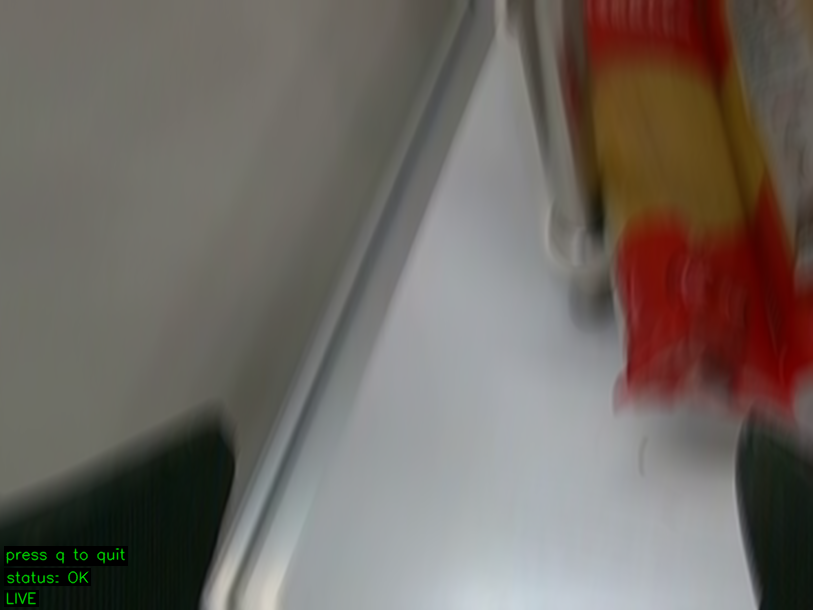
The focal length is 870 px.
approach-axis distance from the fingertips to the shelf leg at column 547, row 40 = 19.5 cm
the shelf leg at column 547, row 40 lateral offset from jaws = 1.7 cm right
